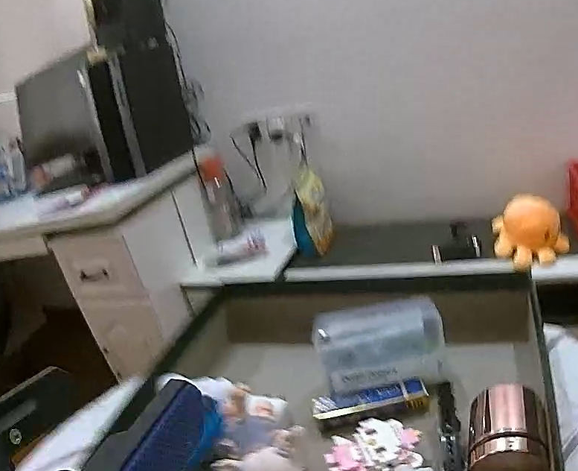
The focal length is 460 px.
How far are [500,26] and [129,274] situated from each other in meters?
1.178

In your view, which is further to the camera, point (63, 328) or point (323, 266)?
point (63, 328)

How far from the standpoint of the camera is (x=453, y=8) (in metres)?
1.087

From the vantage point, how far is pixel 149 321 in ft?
3.912

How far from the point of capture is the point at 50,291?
229.2cm

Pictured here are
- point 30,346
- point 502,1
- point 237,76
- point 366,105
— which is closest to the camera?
point 502,1

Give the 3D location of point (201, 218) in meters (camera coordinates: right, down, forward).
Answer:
(-0.275, -0.052, 1.417)

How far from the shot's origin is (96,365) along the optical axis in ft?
5.937

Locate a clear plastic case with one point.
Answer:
(380, 334)

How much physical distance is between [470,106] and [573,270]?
54.6 centimetres

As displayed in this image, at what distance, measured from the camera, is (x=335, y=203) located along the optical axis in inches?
57.04

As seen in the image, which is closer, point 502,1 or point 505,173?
point 502,1

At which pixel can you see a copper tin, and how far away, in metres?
(510, 442), 0.200 metres

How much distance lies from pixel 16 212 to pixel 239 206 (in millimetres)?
854

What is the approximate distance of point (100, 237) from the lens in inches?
43.77

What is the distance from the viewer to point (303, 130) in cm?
138.3

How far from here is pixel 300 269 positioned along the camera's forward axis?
4.078 ft

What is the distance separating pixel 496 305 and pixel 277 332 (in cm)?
19.8

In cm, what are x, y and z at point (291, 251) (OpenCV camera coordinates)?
(0.6, 4.5, 129.3)
